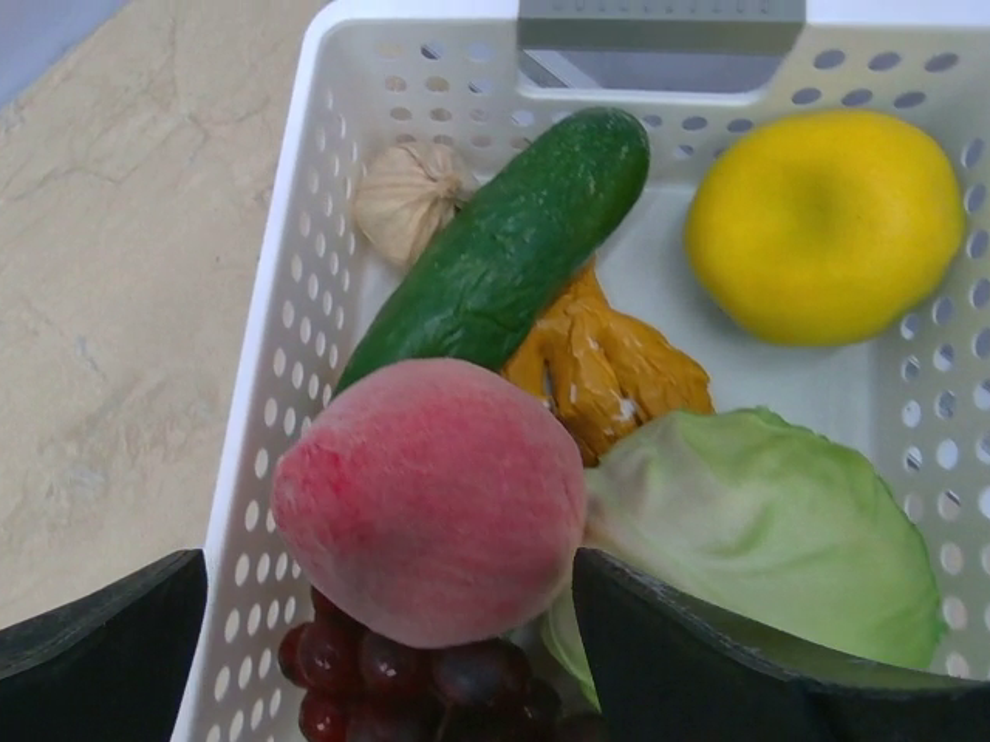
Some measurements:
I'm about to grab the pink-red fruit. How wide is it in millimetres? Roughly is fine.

70

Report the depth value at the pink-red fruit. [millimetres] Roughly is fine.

138

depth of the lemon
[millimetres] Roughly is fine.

192

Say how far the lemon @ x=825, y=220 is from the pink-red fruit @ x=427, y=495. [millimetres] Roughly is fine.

146

